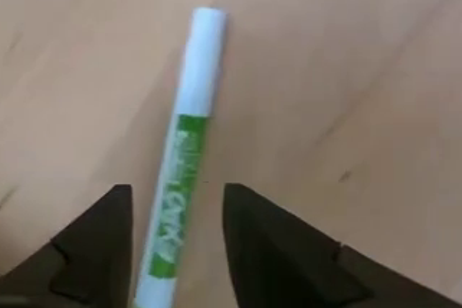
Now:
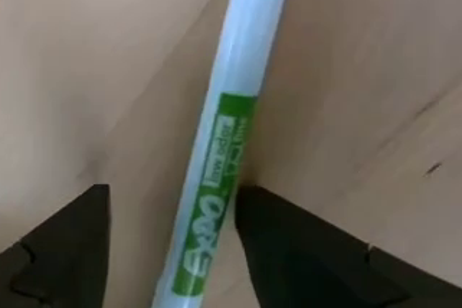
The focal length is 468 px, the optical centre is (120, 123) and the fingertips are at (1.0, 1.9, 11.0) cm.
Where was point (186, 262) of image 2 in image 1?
[158, 248]
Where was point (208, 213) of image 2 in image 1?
[172, 206]
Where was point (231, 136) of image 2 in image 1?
[186, 145]
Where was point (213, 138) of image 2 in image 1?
[174, 147]
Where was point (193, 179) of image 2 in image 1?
[162, 180]
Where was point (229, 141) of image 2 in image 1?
[186, 150]
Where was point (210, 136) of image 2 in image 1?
[173, 146]
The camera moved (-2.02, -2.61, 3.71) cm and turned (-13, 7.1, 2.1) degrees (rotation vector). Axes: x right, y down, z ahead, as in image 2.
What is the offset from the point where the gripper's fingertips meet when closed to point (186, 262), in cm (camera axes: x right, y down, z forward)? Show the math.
Match in image 1: (158, 248)
Lens distortion: small
Corrected for the turn = (158, 248) rotated by (13, -7.1, -2.1) degrees = (102, 138)
Disparity in y = 138 − 262 = -124 px
Pixels from centre = 138 − 123 = 15 px
Depth = (focal length × move down − pixels from centre × move ahead) / disparity = (468 × (-2.61) − 15 × 3.71) / (-124) = (-1221.48 − 55.65) / (-124) = -1277.13 / (-124) = 10.3 cm
Right of the camera = (x − centre x) × depth / focal length = (186 − 120) × 10.3 / 468 = 1.5 cm
Down from the camera = (y − centre y) × depth / focal length = (262 − 123) × 10.3 / 468 = 3.1 cm
Offset = (right, down, depth) − fingertips = (1.5, 3.1, 10.3) − (1.0, 1.9, 11.0) = (0.5, 1.2, -0.7) cm
Is that point where the fingertips would close? yes
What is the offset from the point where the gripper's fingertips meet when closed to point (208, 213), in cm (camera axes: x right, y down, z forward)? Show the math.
Match in image 1: (172, 206)
Lens distortion: small
Corrected for the turn = (172, 206) rotated by (13, -7.1, -2.1) degrees = (114, 98)
Disparity in y = 98 − 213 = -115 px
Pixels from centre = 98 − 123 = -25 px
Depth = (focal length × move down − pixels from centre × move ahead) / disparity = (468 × (-2.61) − (-25) × 3.71) / (-115) = (-1221.48 − (-92.75)) / (-115) = -1128.73 / (-115) = 9.8 cm
Right of the camera = (x − centre x) × depth / focal length = (208 − 120) × 9.8 / 468 = 1.8 cm
Down from the camera = (y − centre y) × depth / focal length = (213 − 123) × 9.8 / 468 = 1.9 cm
Offset = (right, down, depth) − fingertips = (1.8, 1.9, 9.8) − (1.0, 1.9, 11.0) = (0.8, 0.0, -1.2) cm
Is that point where the fingertips would close? yes
